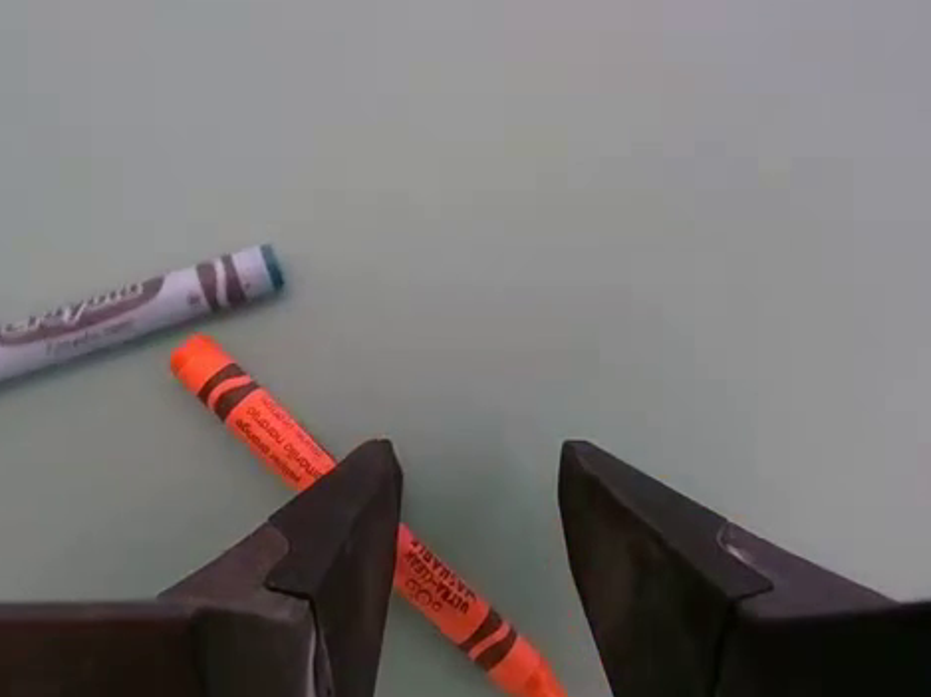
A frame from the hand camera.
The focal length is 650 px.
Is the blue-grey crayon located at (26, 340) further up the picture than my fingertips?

Yes.

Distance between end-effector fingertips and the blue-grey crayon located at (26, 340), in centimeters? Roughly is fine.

Approximately 8 centimeters.

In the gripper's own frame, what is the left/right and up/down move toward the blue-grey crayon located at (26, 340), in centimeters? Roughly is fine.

It's 8 centimeters to the left and 2 centimeters up in the gripper's frame.

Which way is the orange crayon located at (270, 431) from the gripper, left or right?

Going by the photo, left.

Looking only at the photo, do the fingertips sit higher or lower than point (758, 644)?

The fingertips are higher in the photo.

